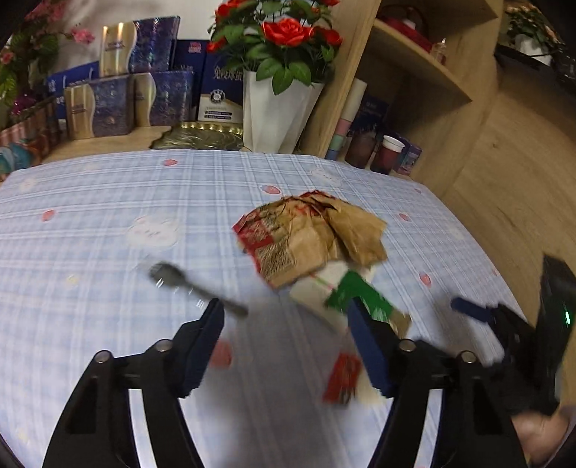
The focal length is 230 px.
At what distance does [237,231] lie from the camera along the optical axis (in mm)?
209

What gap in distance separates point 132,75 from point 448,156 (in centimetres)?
93.0

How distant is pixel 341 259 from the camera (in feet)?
0.82

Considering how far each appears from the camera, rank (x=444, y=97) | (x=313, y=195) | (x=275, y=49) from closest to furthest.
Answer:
(x=313, y=195)
(x=275, y=49)
(x=444, y=97)

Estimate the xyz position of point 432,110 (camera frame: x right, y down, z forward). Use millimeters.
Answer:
(484, -418, 567)

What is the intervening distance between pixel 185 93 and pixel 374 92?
64.9cm

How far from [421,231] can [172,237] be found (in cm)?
42.5

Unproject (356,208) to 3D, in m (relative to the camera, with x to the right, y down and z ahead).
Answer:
(0.069, -0.026, 0.225)

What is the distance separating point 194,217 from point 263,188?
12.3 centimetres

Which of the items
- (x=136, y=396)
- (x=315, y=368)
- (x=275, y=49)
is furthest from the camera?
(x=275, y=49)

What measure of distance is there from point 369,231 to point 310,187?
0.668 feet

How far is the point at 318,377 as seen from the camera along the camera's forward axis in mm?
163

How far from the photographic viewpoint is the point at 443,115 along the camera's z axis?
1.745 ft

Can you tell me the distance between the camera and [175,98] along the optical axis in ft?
1.57

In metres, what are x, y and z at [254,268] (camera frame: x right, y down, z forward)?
(-0.035, 0.035, 0.231)

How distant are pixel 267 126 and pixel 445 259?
0.44 meters

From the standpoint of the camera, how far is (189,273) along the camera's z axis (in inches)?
8.03

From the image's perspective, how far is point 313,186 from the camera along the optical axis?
391 mm

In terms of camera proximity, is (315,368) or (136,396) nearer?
(136,396)

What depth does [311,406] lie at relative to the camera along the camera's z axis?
0.14 m

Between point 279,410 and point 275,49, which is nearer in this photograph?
point 279,410

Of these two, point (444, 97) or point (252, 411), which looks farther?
point (444, 97)

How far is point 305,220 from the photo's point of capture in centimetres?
21.6
